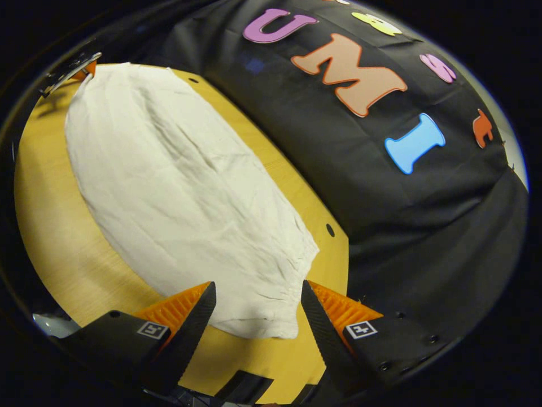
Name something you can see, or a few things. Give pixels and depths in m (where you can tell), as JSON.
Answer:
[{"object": "tabletop", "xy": [49, 215]}, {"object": "trousers", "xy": [179, 186], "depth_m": 0.233}, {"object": "black cloth wall", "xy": [406, 215], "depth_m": 0.620}]

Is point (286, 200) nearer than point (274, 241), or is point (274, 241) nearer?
point (274, 241)

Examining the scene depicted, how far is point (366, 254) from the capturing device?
79.7 centimetres

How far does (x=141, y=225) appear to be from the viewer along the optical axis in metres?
0.16

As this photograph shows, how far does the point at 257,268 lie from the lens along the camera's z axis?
0.26 m

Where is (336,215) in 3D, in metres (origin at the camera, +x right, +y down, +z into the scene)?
(0.287, 0.058, 0.748)

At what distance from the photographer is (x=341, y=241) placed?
2.174 feet

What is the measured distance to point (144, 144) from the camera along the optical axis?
0.22m

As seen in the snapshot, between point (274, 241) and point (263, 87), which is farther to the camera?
point (263, 87)

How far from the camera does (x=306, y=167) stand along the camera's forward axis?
69.5 cm

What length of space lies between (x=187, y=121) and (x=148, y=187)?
243 millimetres

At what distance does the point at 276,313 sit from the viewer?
224 millimetres

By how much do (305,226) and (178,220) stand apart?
1.083ft

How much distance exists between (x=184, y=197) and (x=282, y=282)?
0.705ft

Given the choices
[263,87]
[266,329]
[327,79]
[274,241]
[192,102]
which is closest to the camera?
[266,329]

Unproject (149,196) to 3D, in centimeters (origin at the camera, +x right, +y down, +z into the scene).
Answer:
(-15.1, -1.0, 19.0)

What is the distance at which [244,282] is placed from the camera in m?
0.22

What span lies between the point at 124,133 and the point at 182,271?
0.26 m
